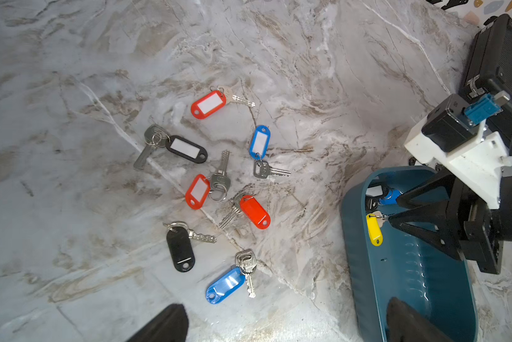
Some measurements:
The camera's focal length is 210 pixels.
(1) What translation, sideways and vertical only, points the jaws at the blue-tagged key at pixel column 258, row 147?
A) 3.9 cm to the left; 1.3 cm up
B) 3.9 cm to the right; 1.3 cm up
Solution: A
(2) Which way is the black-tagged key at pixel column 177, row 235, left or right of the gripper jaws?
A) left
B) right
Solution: A
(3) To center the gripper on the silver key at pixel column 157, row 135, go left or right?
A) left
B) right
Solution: A
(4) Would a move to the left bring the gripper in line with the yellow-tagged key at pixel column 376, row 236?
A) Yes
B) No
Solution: B
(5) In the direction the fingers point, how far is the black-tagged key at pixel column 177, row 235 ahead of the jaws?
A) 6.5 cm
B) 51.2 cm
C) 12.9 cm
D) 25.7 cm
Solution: C
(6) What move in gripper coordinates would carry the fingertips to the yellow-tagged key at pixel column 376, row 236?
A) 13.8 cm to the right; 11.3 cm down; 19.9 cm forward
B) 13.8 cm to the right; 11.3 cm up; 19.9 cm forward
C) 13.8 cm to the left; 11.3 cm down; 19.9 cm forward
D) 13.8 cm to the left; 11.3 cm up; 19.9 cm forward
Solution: A
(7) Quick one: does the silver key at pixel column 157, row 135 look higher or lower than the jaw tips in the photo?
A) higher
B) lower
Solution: A
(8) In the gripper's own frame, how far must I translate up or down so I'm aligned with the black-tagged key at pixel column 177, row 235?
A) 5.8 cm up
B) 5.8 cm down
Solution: B
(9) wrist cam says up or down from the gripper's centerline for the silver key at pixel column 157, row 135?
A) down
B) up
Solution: B
